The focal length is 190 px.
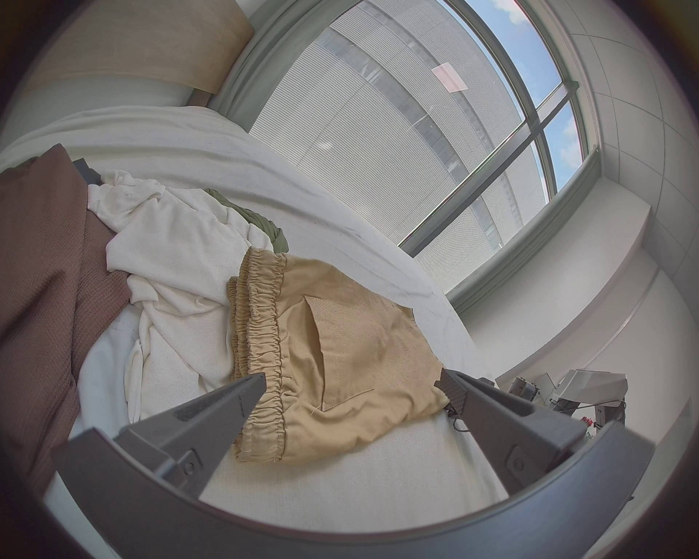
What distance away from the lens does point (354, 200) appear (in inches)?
47.32

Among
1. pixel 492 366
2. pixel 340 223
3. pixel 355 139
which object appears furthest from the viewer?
pixel 492 366

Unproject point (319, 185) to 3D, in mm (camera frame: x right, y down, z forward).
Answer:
(-151, -476, 886)

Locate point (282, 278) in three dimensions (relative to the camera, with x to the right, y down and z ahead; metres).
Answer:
(-0.056, -0.001, 0.154)

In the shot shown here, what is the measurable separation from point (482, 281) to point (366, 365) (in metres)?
1.841

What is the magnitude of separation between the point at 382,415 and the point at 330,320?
0.462 ft

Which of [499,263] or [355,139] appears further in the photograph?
[499,263]

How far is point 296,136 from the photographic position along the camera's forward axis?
0.907m

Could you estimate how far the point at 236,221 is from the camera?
0.719 ft

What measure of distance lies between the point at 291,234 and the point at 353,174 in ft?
3.085

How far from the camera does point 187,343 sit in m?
0.103

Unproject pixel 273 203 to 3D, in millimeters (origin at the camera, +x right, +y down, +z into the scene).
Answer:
(-170, -172, 391)

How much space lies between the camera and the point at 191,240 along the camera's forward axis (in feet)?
0.466

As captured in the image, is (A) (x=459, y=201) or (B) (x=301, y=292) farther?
(A) (x=459, y=201)

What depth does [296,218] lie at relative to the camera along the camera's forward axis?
0.432m

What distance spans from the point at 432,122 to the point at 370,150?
0.468 m

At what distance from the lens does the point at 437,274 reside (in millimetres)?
1613

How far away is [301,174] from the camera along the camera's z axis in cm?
81.3

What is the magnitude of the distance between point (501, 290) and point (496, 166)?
4.020 ft

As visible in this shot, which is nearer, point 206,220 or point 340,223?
point 206,220

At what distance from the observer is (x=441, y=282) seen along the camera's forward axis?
5.513ft

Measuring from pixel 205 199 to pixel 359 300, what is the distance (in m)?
0.286

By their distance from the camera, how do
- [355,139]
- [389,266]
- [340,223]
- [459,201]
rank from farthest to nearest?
[459,201] → [355,139] → [389,266] → [340,223]
